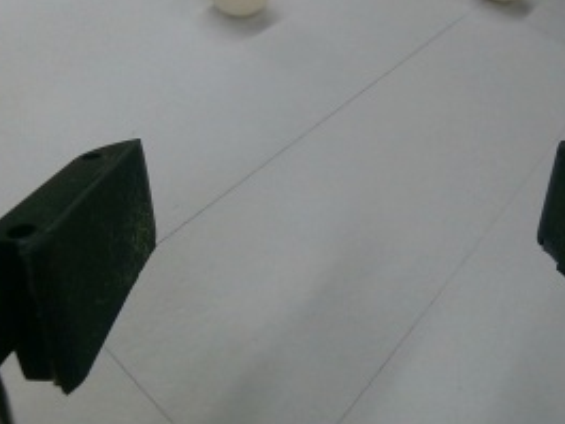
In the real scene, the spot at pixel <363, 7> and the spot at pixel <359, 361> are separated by 22.7 cm, point to point.
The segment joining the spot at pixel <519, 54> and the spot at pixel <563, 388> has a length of 20.1 cm.
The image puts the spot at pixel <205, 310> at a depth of 16.2 cm.
